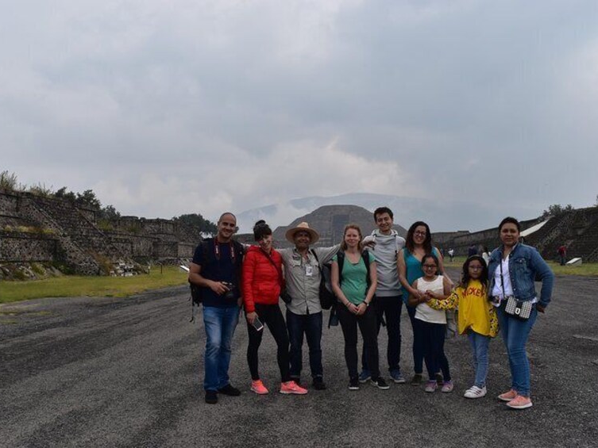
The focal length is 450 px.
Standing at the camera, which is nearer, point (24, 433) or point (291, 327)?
point (24, 433)

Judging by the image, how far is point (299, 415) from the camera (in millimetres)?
4524

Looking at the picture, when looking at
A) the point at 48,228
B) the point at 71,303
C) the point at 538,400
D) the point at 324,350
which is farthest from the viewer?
the point at 48,228

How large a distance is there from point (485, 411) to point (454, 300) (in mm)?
1233

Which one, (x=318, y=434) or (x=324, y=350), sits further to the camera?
(x=324, y=350)

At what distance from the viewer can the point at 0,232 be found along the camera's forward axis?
21.0m

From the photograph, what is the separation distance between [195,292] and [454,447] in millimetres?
3093

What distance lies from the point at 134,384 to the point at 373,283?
3249mm

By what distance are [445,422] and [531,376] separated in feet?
7.27

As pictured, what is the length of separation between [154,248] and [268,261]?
37.0m

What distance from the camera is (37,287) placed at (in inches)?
690

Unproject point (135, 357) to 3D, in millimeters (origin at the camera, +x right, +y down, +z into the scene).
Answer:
(-2588, 2112, 7064)

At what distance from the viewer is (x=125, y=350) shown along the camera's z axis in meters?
7.54

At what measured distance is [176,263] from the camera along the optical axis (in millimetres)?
41707

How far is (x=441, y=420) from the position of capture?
4.39 metres

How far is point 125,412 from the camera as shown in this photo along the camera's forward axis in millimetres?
4622

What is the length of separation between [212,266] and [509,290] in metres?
3.29

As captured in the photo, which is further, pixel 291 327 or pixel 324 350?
pixel 324 350

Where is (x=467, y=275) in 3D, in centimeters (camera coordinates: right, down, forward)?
(199, 61, 538)

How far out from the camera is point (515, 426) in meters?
4.24

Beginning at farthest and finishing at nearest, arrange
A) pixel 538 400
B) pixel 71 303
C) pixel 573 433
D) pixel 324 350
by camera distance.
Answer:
pixel 71 303 → pixel 324 350 → pixel 538 400 → pixel 573 433

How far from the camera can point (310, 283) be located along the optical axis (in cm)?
542

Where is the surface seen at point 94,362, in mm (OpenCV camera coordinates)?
(-3090, 2106, 6748)
